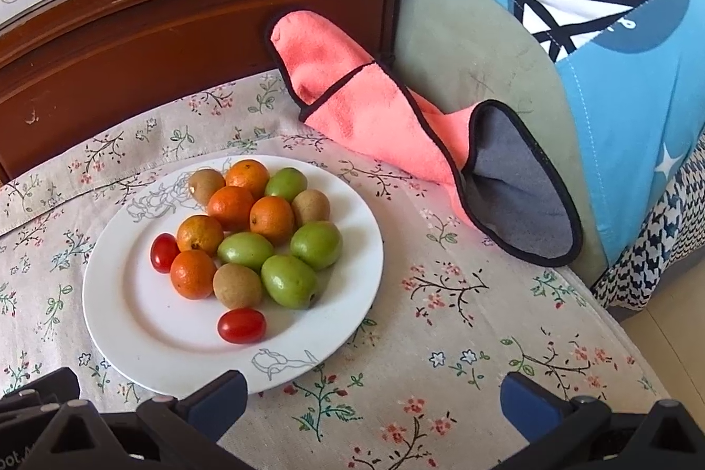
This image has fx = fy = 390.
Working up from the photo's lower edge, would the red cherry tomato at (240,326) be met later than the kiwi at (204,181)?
No.
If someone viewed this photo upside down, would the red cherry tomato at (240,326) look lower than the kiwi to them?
No.
